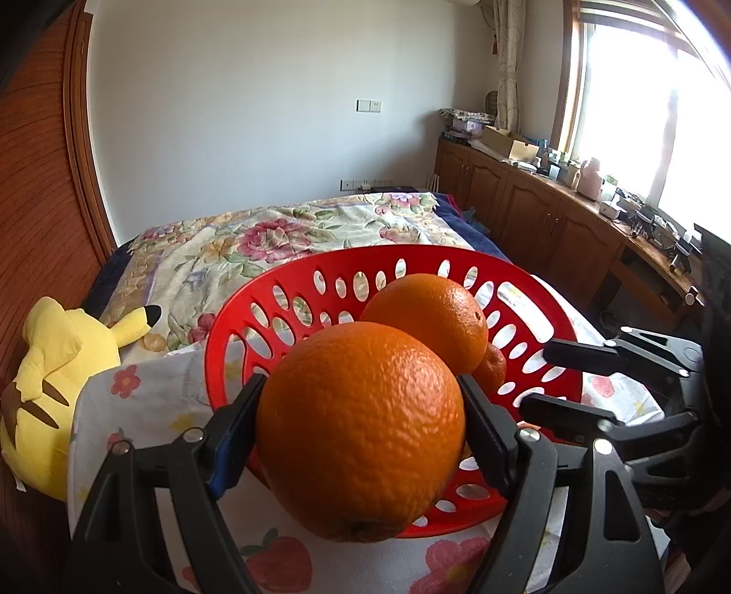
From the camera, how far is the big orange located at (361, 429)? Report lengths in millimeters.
65 mm
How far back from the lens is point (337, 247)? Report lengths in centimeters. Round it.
94 cm
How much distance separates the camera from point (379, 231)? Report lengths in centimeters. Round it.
103 cm
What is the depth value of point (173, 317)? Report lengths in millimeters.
620 mm
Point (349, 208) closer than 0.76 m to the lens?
no
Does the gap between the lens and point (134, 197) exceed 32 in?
yes
